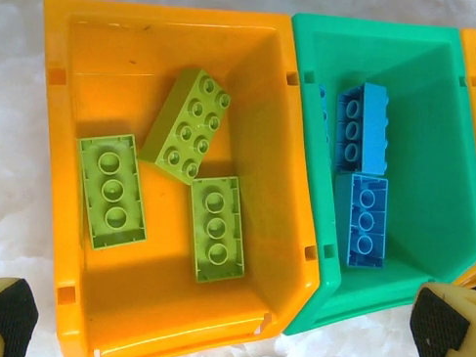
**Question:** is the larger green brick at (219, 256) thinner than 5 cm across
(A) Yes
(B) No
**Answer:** A

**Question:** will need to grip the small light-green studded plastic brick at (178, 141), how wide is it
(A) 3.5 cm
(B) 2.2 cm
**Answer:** A

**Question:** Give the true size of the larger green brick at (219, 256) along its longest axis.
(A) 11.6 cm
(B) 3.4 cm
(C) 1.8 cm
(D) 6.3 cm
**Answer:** D

